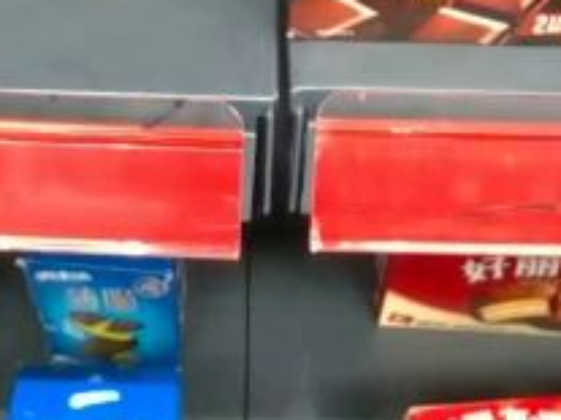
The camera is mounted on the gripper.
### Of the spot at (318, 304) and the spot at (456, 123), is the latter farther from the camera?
No.

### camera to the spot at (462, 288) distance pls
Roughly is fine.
680 mm.

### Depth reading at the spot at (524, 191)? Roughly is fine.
272 mm.

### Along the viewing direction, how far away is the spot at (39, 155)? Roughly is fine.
254 mm.

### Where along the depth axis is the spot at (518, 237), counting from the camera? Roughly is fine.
280 mm.

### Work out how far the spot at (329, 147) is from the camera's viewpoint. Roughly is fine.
261 mm.

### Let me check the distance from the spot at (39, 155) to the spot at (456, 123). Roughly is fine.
122 mm.

